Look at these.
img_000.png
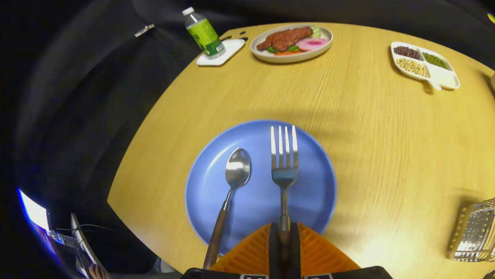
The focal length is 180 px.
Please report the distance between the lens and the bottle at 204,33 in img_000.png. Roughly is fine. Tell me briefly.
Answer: It's about 43 centimetres away.
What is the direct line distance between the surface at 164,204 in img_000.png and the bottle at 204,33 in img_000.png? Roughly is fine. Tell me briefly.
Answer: They're about 48 centimetres apart.
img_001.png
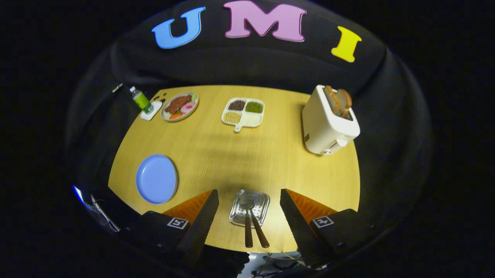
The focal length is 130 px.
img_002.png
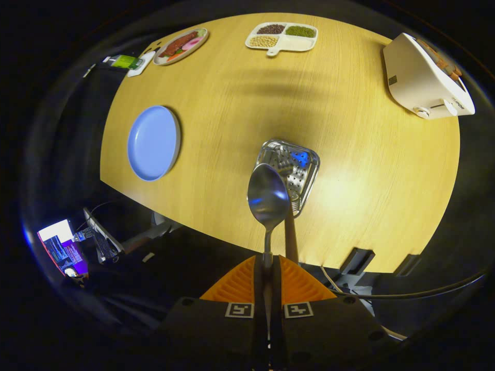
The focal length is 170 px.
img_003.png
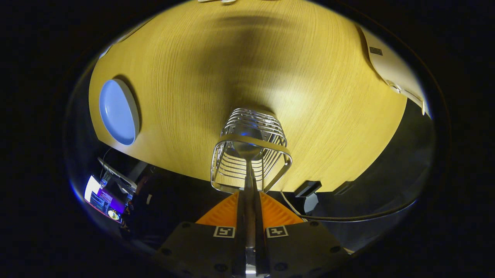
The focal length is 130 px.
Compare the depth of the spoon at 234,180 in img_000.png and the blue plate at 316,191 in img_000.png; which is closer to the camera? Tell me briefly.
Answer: It looks like the blue plate is nearer.
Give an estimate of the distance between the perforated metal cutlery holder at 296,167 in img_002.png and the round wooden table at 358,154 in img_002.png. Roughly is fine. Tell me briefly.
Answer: Around 11 centimetres.
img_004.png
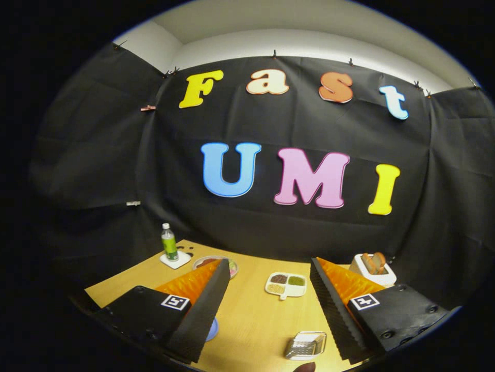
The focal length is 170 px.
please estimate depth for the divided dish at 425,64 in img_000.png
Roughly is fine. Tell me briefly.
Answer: Roughly 22 centimetres from the viewpoint.
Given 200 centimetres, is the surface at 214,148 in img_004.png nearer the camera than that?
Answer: yes
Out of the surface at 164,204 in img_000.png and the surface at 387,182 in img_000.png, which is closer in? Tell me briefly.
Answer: Should be the surface at 387,182 in img_000.png.
